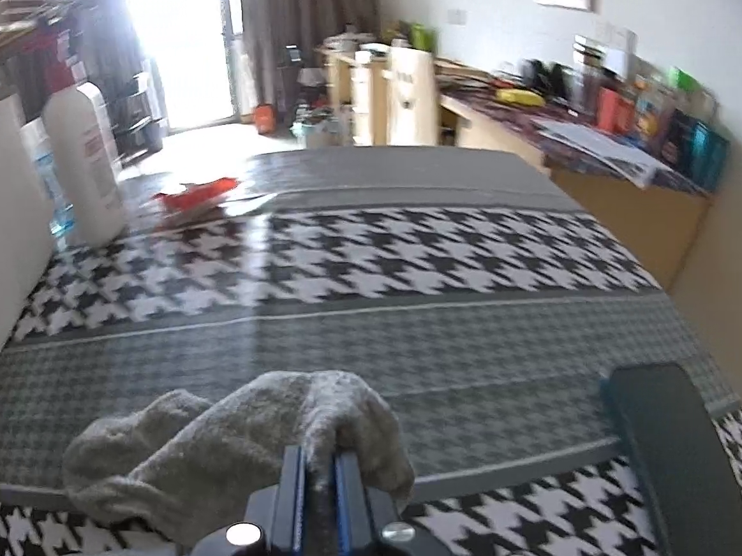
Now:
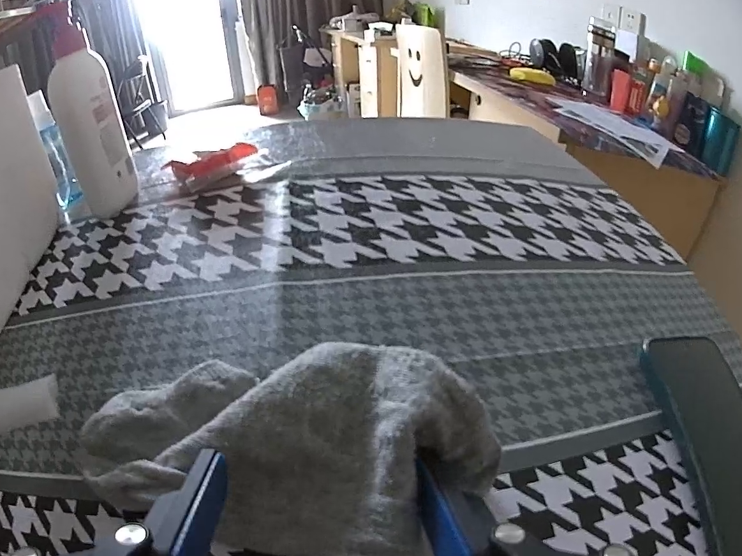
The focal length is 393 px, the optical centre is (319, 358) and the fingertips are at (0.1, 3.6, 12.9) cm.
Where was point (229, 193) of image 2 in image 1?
[212, 226]
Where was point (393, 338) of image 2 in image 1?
[353, 370]
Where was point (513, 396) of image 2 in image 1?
[466, 426]
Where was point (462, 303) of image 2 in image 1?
[424, 337]
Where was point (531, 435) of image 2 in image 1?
[479, 462]
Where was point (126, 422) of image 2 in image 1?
[101, 447]
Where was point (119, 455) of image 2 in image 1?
[95, 474]
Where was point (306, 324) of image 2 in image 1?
[274, 357]
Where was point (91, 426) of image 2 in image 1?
[72, 450]
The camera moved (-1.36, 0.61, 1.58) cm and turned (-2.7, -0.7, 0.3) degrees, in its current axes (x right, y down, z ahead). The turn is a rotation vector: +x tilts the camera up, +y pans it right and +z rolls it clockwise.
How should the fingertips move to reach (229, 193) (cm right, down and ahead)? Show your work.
Same point in image 1: (212, 226)
Lens distortion: noticeable, but triangulation still works here
Corrected for the turn = (212, 226) rotated by (2.7, 0.7, -0.3) degrees = (215, 206)
Shift in x = 215 − 229 = -14 px
Pixels from centre = 215 − 319 = -104 px
Depth = (focal length × move right − pixels from centre × move ahead) ÷ shift = (393 × (-1.36) − (-104) × 1.58) ÷ (-14) = (-534.48 − (-164.32)) ÷ (-14) = -370.16 ÷ (-14) = 26.4 cm
Right of the camera ≈ -6.6 cm
Down from the camera ≈ -12.1 cm
From the fingertips = (right, down, depth) − fingertips = (-6.6, -12.1, 26.4) − (0.1, 3.6, 12.9) = (-6.7, -15.7, 13.5) cm
Between the fingers? no
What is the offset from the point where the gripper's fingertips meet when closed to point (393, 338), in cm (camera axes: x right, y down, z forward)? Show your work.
Same point in image 1: (353, 370)
Lens distortion: small
Corrected for the turn = (353, 370) rotated by (2.7, 0.7, -0.3) degrees = (358, 351)
Shift in x = 358 − 393 = -35 px
Pixels from centre = 358 − 319 = 39 px
Depth = (focal length × move right − pixels from centre × move ahead) ÷ shift = (393 × (-1.36) − 39 × 1.58) ÷ (-35) = (-534.48 − 61.62) ÷ (-35) = -596.1 ÷ (-35) = 17.0 cm
Right of the camera = (x − centre x) × depth ÷ focal length = (393 − 319) × 17.0 ÷ 393 = 3.2 cm
Down from the camera = (y − centre y) × depth ÷ focal length = (338 − 358) × 17.0 ÷ 393 = -0.9 cm
From the fingertips = (right, down, depth) − fingertips = (3.2, -0.9, 17.0) − (0.1, 3.6, 12.9) = (3.1, -4.5, 4.1) cm
Between the fingers? no
